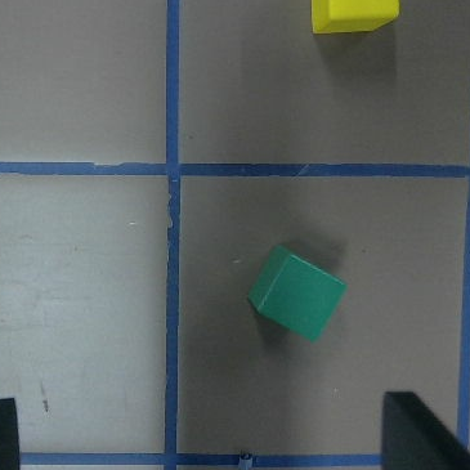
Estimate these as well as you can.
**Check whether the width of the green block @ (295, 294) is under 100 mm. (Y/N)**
Y

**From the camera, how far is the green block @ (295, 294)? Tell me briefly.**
The camera sees the green block @ (295, 294) at a depth of 429 mm.

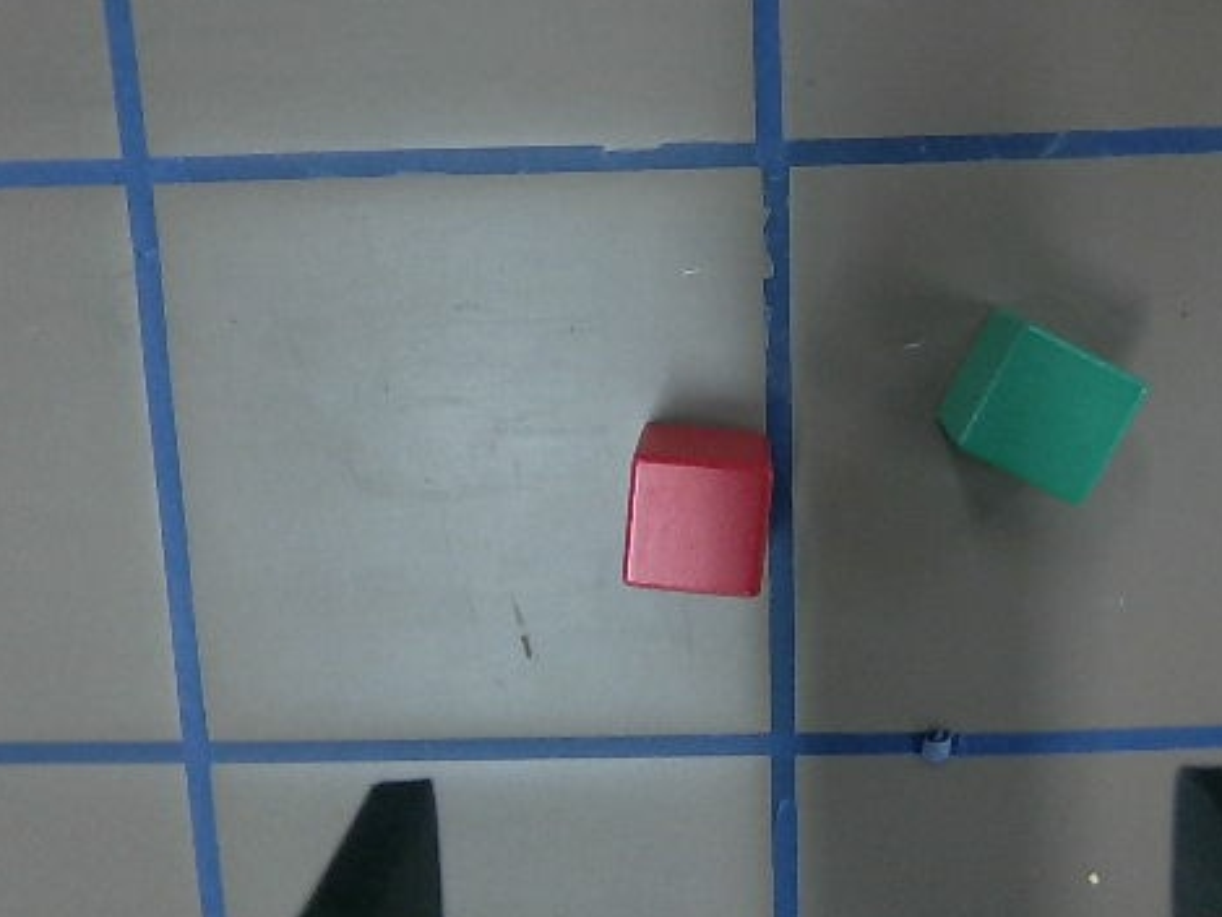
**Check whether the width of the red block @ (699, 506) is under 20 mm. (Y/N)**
N

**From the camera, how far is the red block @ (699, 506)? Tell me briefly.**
The camera sees the red block @ (699, 506) at a depth of 419 mm.

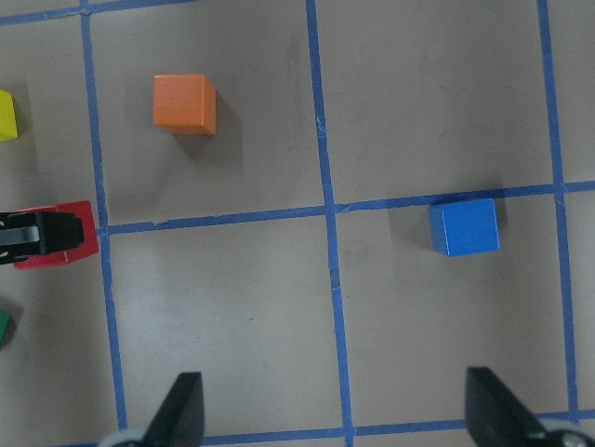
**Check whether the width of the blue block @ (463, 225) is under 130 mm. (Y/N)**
Y

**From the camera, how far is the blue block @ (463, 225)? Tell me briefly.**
The camera sees the blue block @ (463, 225) at a depth of 403 mm.

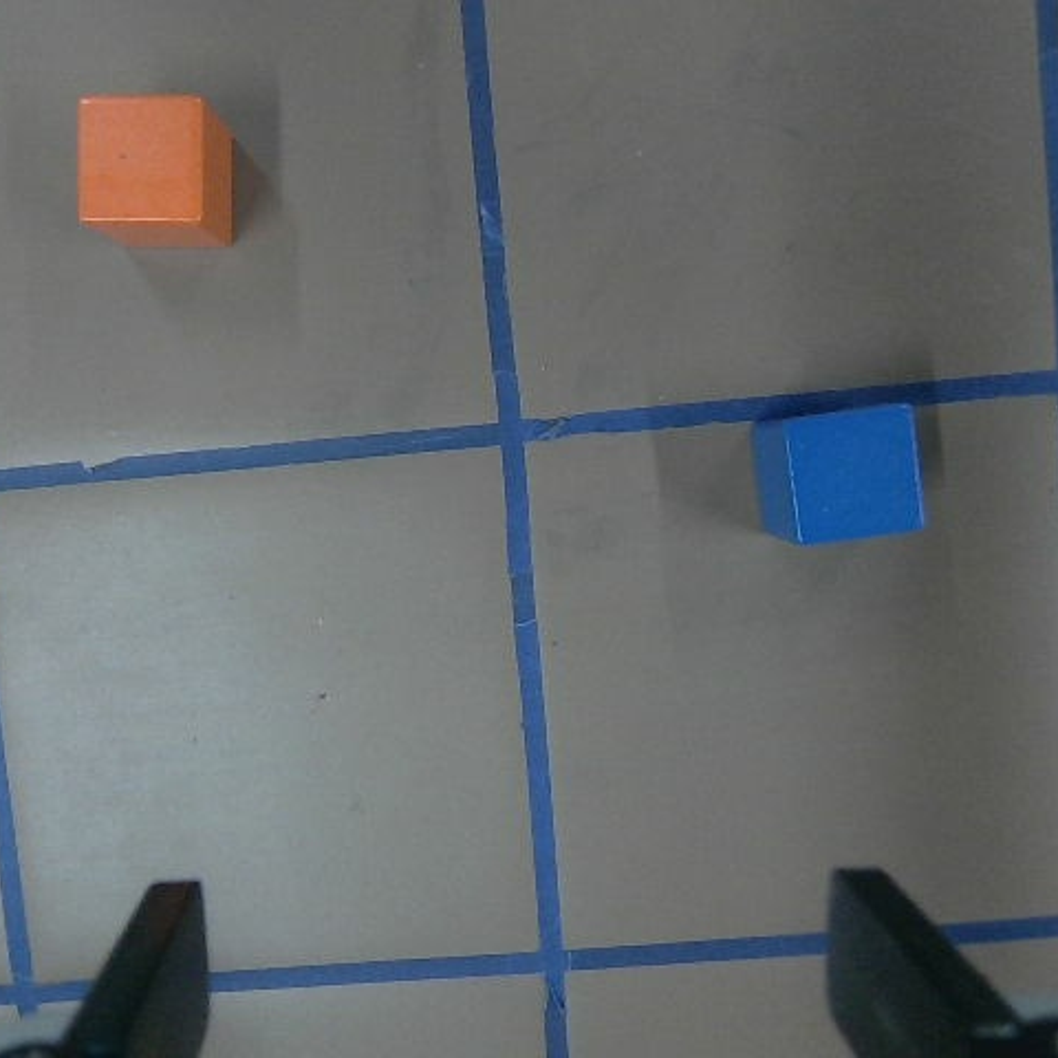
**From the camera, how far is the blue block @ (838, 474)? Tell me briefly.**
The camera sees the blue block @ (838, 474) at a depth of 393 mm.

